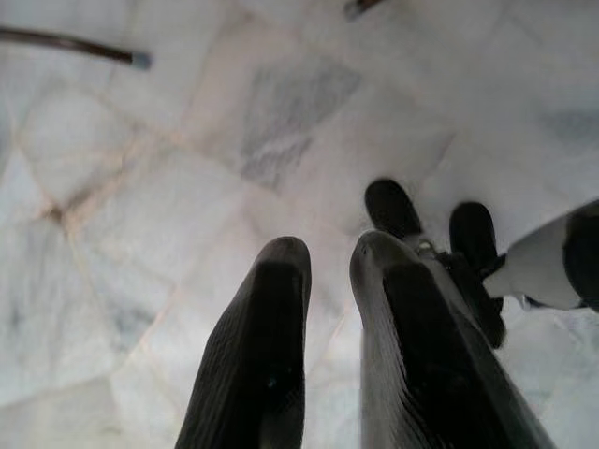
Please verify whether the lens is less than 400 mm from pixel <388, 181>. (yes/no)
no

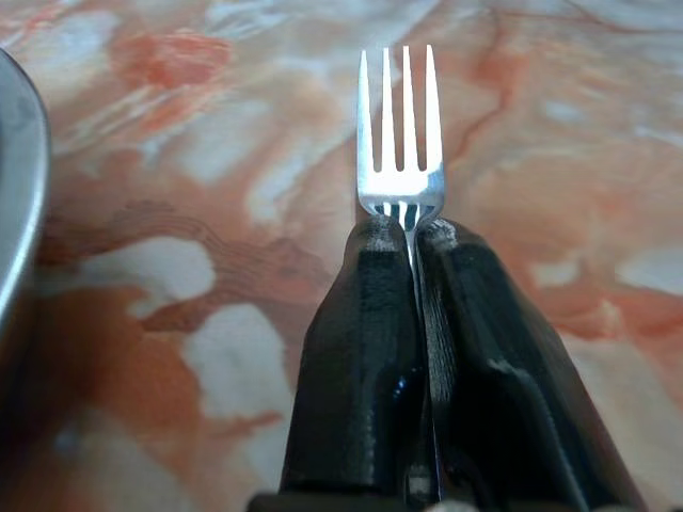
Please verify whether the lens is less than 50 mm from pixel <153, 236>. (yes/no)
no

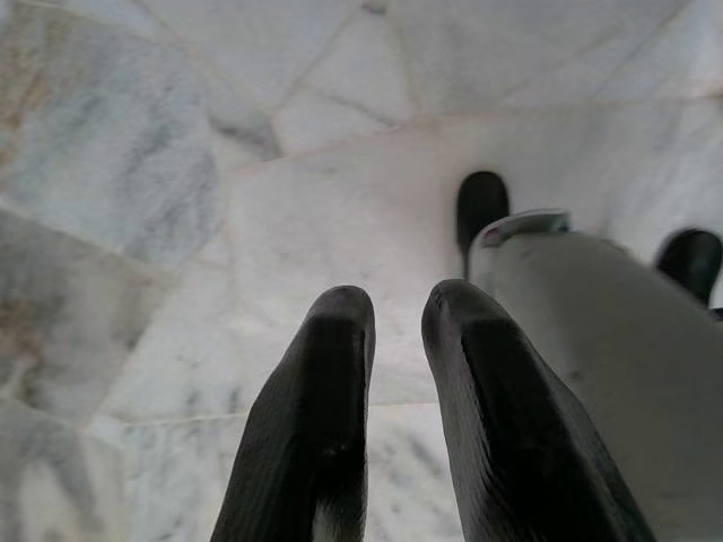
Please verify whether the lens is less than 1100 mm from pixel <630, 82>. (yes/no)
yes

